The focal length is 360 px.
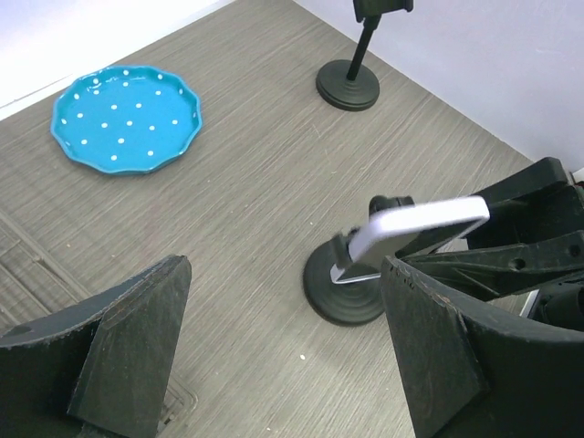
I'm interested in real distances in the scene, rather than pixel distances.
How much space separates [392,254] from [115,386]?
0.211 meters

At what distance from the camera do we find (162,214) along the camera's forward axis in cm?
46.0

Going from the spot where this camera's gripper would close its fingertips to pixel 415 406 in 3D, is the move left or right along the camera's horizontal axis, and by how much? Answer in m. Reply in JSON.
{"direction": "right", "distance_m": 0.042}

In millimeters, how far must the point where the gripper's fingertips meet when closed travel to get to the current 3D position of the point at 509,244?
217

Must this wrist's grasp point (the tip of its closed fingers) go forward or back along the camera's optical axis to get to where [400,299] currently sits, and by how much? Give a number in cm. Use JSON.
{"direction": "back", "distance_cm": 2.3}

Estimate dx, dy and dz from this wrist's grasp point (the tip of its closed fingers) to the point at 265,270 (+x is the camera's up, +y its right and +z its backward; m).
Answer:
(-0.044, -0.030, -0.299)

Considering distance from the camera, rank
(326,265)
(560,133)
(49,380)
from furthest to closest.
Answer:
(560,133) > (326,265) > (49,380)

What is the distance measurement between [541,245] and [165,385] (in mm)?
244

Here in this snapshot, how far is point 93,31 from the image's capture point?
1.802 ft

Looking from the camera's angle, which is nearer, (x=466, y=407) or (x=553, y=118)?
(x=466, y=407)

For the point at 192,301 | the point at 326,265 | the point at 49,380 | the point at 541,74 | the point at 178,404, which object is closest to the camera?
the point at 49,380

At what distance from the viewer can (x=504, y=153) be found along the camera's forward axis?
61.5cm

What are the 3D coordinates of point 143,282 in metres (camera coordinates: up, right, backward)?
(-0.019, -0.045, -0.109)

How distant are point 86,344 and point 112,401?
0.020m

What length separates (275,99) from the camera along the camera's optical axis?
585 mm

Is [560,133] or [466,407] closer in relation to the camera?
[466,407]

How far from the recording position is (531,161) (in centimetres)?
61.7

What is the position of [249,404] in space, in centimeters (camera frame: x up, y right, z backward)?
(-19.4, -4.6, -37.6)

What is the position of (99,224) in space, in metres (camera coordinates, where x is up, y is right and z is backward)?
(-0.005, -0.240, -0.440)

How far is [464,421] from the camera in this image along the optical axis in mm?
81

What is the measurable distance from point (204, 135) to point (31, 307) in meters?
0.304

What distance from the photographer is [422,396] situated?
0.344 feet

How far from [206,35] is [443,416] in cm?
68.8

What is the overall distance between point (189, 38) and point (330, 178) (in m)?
0.359

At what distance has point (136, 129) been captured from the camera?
1.650 ft

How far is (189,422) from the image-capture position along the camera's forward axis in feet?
1.181

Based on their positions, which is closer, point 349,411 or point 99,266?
point 349,411
